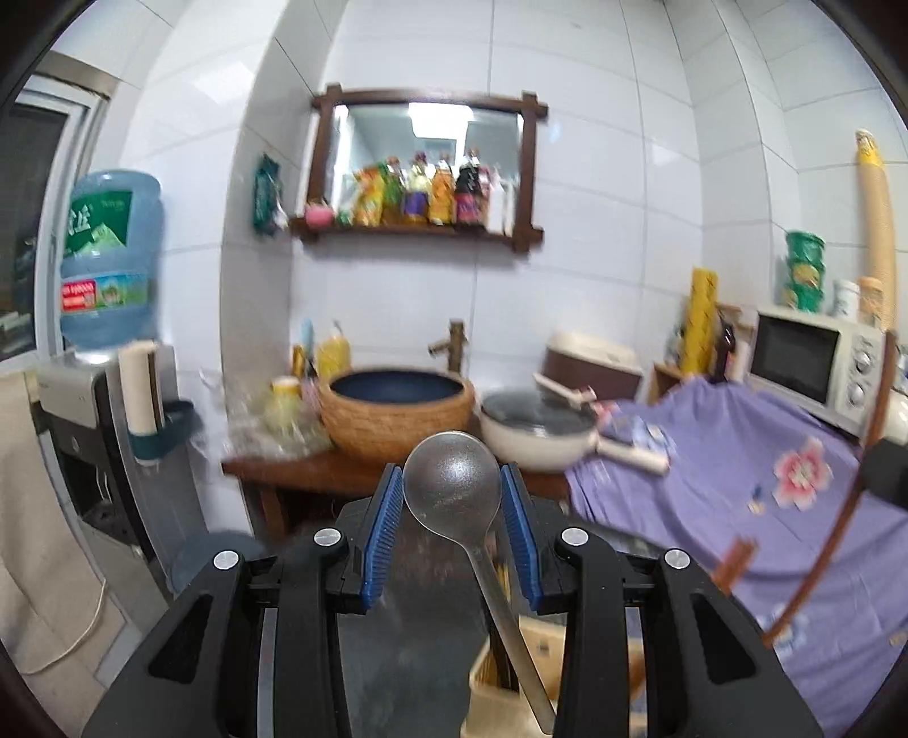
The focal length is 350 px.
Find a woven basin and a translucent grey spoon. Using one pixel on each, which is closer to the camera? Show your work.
Woven basin: pixel (376, 411), depth ≈ 68.1 cm
Translucent grey spoon: pixel (452, 482), depth ≈ 12.1 cm
Comparison: 12.1 < 68.1
Closer to the camera: translucent grey spoon
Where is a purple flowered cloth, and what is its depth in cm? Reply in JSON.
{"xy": [732, 434], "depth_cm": 69.1}
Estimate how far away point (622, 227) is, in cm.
101.8
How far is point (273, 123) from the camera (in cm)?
65.1
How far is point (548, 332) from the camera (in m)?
1.10
